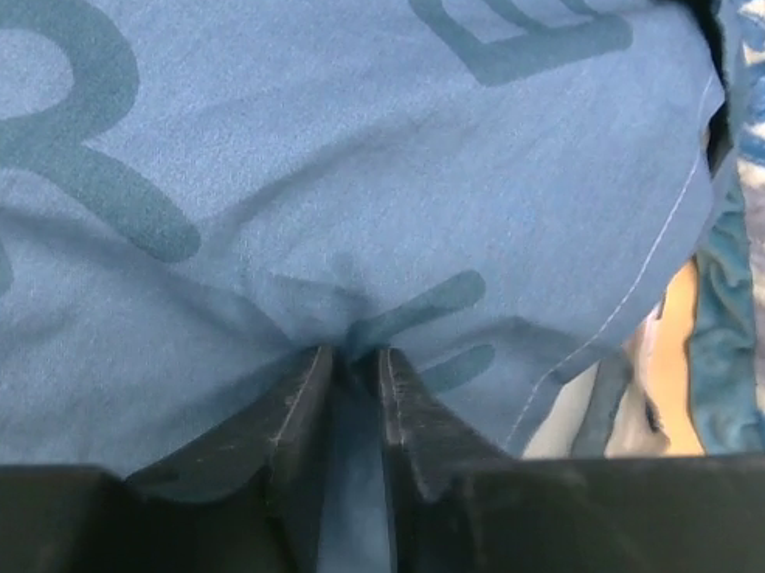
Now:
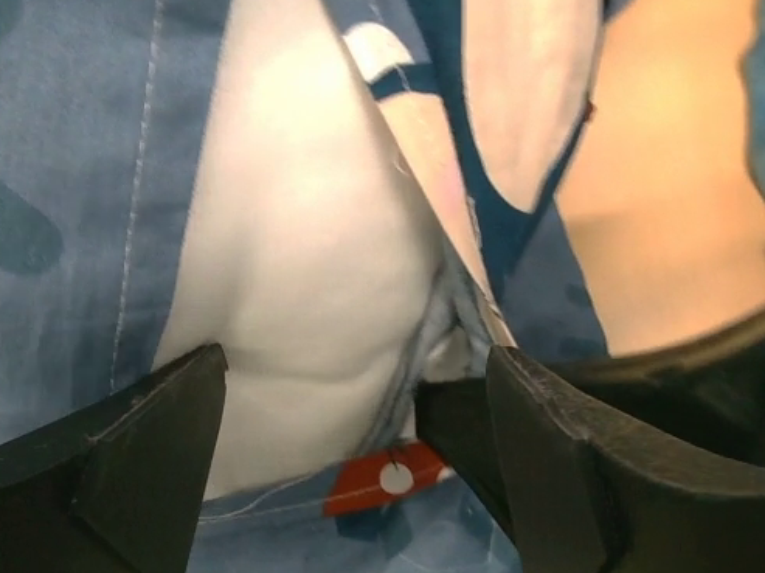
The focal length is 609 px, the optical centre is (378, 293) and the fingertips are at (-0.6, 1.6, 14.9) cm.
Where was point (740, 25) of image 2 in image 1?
[686, 322]
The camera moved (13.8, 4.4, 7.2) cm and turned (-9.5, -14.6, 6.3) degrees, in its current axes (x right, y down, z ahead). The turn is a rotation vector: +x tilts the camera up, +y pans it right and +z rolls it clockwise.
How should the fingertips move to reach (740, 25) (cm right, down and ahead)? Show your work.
Match in image 1: (686, 322)
Lens distortion: small
Corrected for the turn = (686, 322) rotated by (9.5, 14.6, -6.3) degrees = (916, 165)
Parallax in x = 916 − 740 = 176 px
Pixels from centre = 916 − 378 = 538 px
Depth = (focal length × move right − pixels from centre × move ahead) ÷ parallax = (609 × 13.8 − 538 × 7.2) ÷ 176 = (8404.2 − 3873.6) ÷ 176 = 4530.6 ÷ 176 = 25.7 cm
Right of the camera ≈ 15.5 cm
Down from the camera ≈ -11.4 cm
From the fingertips = (right, down, depth) − fingertips = (15.5, -11.4, 25.7) − (-0.6, 1.6, 14.9) = (16.1, -13.0, 10.8) cm
Would the fingertips close on that exact spot? no
